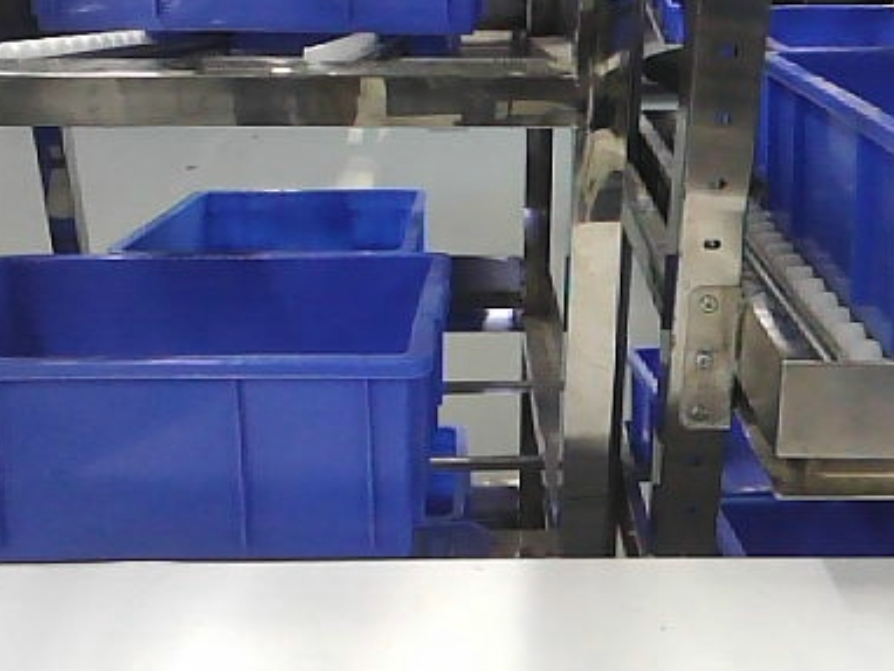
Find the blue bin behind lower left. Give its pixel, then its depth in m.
(267, 218), 1.615 m
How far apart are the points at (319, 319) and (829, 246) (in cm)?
52.7
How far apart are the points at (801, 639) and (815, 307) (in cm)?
28.3
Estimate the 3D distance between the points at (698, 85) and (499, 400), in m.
1.58
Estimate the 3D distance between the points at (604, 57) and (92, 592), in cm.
51.9
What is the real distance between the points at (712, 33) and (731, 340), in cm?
24.2
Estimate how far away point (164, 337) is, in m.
1.21
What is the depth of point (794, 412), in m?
0.77
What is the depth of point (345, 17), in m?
1.17
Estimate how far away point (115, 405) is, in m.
0.89
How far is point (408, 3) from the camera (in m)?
1.17
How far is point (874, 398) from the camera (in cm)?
76.8
